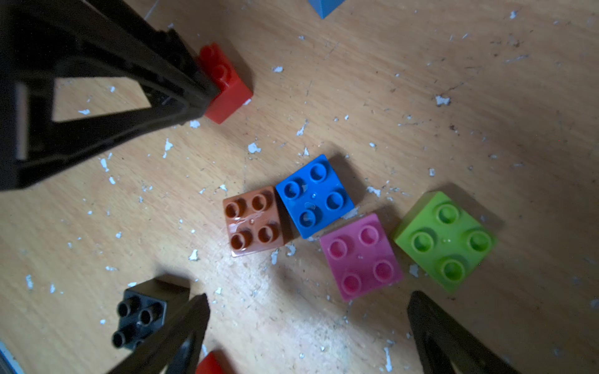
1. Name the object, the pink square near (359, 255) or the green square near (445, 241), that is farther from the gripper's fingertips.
the green square
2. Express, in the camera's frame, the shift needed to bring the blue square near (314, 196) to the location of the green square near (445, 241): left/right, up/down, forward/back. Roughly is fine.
2 inches to the right / 1 inch down / 1 inch back
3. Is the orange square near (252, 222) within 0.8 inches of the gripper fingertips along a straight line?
no
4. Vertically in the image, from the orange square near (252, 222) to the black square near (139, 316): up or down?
down
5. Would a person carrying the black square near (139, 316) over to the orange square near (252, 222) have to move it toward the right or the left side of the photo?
right
